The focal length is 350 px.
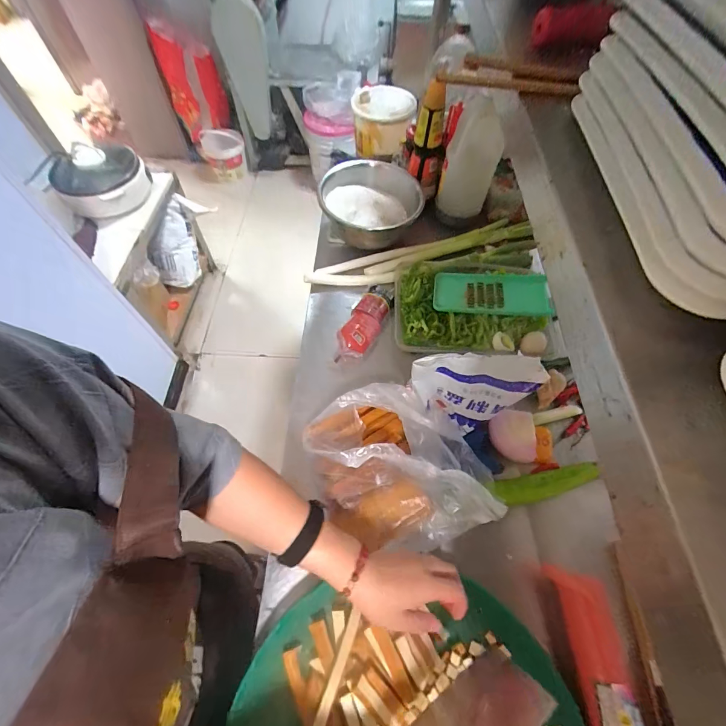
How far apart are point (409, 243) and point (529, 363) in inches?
21.13

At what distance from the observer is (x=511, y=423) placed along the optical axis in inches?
22.00

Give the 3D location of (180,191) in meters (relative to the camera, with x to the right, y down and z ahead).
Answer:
(-0.746, -0.699, 1.416)

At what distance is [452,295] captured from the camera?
2.439 ft

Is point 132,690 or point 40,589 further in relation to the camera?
point 132,690

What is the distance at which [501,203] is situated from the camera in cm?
90.8

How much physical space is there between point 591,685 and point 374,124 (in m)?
1.270

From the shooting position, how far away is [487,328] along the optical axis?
716 mm

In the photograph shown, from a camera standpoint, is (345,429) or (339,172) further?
(339,172)

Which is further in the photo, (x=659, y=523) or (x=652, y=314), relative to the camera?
(x=652, y=314)

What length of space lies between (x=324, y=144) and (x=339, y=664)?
249.4cm

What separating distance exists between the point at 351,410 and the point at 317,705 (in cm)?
34.3

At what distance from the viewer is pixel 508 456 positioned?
0.569 m

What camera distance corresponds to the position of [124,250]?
1.210 metres

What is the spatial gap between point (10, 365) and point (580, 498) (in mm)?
689

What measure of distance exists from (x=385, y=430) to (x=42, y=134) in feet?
5.193

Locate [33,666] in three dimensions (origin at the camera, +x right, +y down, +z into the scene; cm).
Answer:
(-15.9, 14.7, 16.8)

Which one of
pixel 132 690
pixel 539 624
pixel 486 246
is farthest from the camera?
pixel 486 246

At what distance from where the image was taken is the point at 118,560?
0.718 feet

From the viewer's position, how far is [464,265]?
826 mm

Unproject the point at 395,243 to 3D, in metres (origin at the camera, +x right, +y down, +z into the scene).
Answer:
(0.081, -0.293, 0.851)

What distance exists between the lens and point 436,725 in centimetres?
34.6

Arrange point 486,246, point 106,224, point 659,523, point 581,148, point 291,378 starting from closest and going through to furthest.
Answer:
point 659,523
point 581,148
point 486,246
point 106,224
point 291,378
